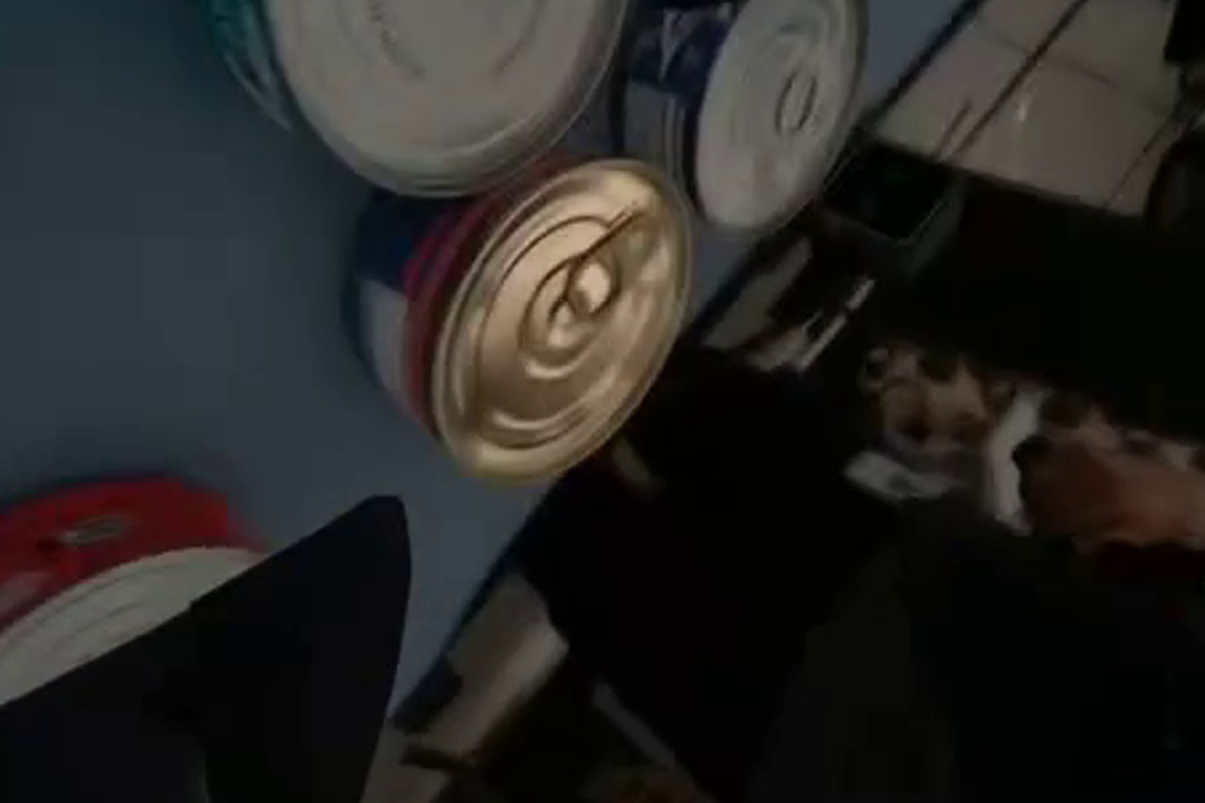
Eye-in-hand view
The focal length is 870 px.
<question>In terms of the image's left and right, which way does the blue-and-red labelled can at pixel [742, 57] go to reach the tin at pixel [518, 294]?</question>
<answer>left</answer>
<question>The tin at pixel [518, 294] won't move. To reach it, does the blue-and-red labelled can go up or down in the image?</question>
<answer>down</answer>
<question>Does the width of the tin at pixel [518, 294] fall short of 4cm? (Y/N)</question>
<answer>N</answer>
